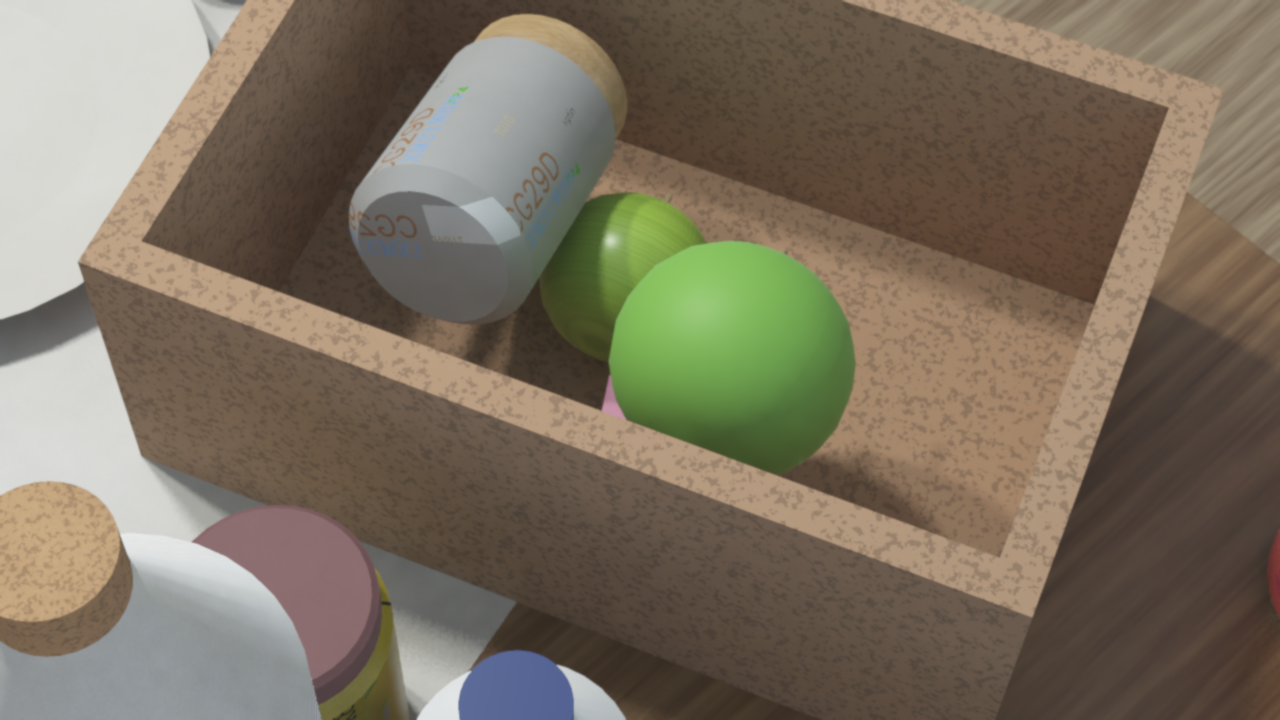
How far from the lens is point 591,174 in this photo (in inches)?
31.38

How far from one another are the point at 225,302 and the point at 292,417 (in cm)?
5.2

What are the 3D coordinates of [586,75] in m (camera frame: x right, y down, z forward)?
(-0.018, -0.094, 0.799)

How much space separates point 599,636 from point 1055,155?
22.0 cm

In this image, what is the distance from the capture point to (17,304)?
0.836 meters

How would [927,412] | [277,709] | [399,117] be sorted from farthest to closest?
[399,117], [927,412], [277,709]

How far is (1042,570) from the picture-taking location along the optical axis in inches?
26.54

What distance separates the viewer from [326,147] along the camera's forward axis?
0.852 metres

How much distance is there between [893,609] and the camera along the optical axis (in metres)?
0.696

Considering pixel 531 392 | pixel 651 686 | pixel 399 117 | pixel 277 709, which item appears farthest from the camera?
pixel 399 117

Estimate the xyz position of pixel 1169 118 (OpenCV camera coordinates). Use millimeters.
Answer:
(166, -76, 757)

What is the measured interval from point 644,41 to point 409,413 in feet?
0.623

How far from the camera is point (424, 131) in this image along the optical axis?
2.511 feet

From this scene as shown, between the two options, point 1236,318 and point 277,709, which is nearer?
point 277,709

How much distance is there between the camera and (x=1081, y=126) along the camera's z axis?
78.4 centimetres

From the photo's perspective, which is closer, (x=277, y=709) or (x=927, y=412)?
(x=277, y=709)

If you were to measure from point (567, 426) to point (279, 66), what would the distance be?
0.174 meters

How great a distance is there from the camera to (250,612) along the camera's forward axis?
1.714 ft

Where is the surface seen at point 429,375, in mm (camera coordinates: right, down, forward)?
(-61, 5, 704)

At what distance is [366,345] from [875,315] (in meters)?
0.221

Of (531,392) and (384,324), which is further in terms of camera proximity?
(384,324)

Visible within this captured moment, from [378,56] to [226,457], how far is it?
0.166 metres

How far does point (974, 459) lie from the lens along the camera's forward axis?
0.826 metres
